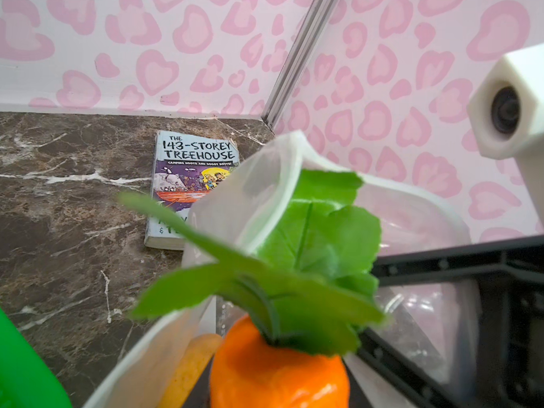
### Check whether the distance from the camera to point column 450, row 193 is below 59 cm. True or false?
true

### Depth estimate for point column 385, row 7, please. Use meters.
about 0.490 m

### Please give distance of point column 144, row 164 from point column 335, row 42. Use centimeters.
about 44.6 cm

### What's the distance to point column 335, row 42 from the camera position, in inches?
about 22.4 in

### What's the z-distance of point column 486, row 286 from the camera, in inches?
about 3.3 in

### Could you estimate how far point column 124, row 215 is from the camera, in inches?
about 13.3 in

